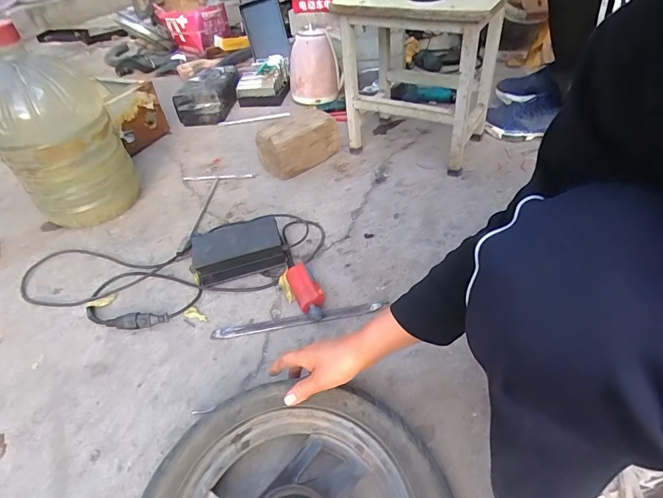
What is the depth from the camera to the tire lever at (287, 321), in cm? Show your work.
Edge pixels: (210, 336), (383, 306)
Actual size across the view ≈ 30.5 cm
Apparent size = √((383 − 210)² + (336 − 306)²) = 176 px
Focal length ≈ 400 px
Distance = focal length × actual size / apparent size = 400 × 30.5 / 176 = 69.3 cm
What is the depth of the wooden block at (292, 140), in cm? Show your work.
Edge pixels: (259, 160), (338, 128)
Actual size across the view ≈ 22.3 cm
Apparent size = √((338 − 259)² + (160 − 128)²) = 85 px
Distance = focal length × actual size / apparent size = 400 × 22.3 / 85 = 104.9 cm
